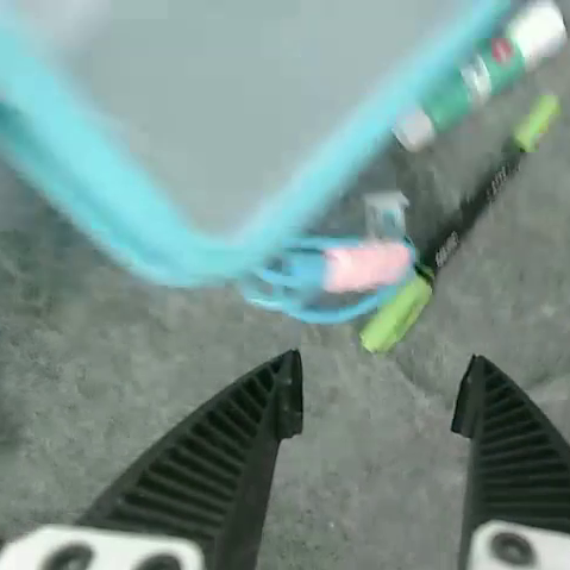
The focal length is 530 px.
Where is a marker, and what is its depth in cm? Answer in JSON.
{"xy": [393, 320], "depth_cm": 24.7}
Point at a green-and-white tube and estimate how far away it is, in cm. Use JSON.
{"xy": [536, 32], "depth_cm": 23.7}
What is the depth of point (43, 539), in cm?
7.2
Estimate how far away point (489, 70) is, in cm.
23.3
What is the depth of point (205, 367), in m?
0.252
